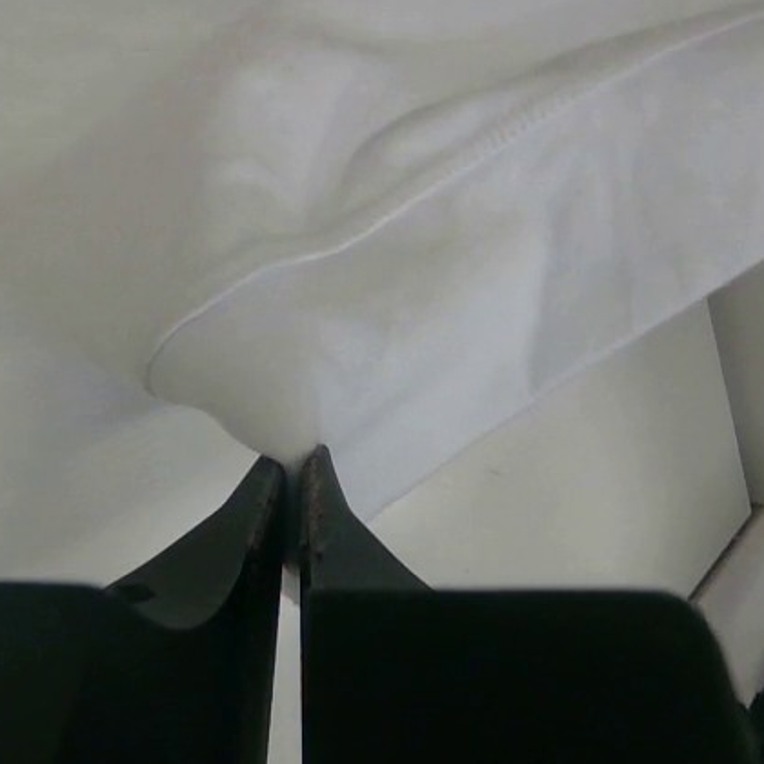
If the camera panned left, would the white clothing located at [506, 208]'s distance from the centre of the view grow?
[1] yes
[2] no
1
Moving the white clothing located at [506, 208] away from the photo's centre by pushing: which side is the pusher on, right or left?
[1] right
[2] left
2
